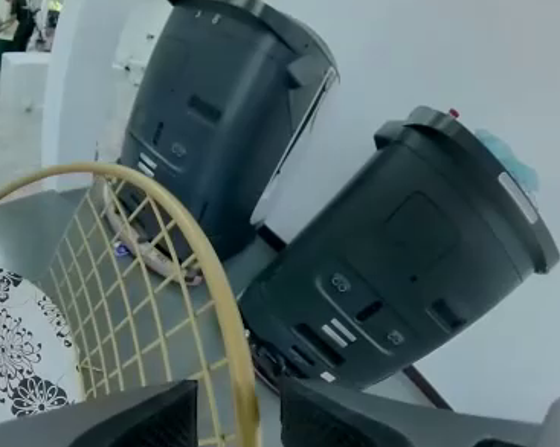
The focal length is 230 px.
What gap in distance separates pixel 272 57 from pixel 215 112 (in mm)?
212

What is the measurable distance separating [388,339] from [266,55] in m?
0.853

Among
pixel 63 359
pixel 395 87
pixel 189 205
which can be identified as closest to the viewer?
pixel 63 359

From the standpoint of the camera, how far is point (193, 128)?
2.174 feet

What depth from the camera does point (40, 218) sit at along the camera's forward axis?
724 mm

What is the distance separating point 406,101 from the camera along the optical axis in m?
1.082

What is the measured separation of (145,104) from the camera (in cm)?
70.9

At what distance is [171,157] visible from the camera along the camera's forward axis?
2.343ft

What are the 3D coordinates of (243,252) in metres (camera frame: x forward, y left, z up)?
(1.384, 0.221, -0.175)

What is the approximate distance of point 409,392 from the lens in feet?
4.469

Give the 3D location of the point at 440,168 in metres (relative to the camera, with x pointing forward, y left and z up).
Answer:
(0.483, -0.358, 0.131)

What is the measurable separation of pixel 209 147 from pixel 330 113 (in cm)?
83.3

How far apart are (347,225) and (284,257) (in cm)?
24.3

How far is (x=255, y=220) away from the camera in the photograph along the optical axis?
3.833 feet

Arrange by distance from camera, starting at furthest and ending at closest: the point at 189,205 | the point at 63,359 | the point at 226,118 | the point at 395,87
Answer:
the point at 395,87 → the point at 189,205 → the point at 226,118 → the point at 63,359

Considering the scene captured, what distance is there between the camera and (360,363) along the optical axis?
26.13 inches

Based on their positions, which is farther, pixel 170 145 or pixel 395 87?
pixel 395 87

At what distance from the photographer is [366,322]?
24.59 inches

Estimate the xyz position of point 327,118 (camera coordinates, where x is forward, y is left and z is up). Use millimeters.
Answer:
(1255, -265, 578)

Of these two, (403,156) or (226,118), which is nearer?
(403,156)

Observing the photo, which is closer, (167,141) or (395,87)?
(167,141)

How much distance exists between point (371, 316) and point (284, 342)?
0.326 meters

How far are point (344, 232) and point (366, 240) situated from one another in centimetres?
6.3
